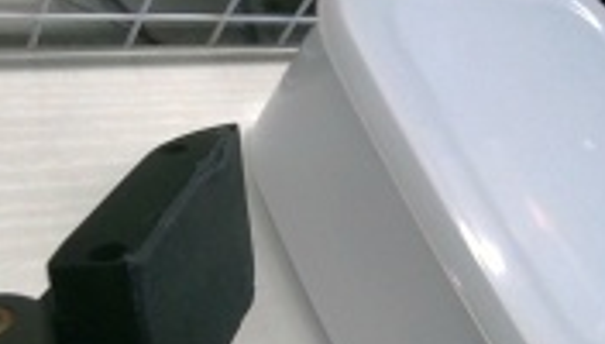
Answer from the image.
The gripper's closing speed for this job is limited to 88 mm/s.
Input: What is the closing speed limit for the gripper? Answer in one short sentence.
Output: The gripper's closing speed limit is 88 mm/s.
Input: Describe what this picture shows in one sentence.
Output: A dark gripper part is next to a pale plastic container with a lid on a light surface, with a wire grid behind them.
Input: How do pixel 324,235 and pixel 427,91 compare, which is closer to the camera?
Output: pixel 427,91
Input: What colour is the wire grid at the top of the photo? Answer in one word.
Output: White
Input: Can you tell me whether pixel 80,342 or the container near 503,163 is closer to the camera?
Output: pixel 80,342
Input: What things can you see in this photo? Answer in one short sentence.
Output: A lidded plastic container, a dark gripper part, a light surface and a wire rack.
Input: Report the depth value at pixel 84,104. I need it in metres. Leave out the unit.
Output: 0.442
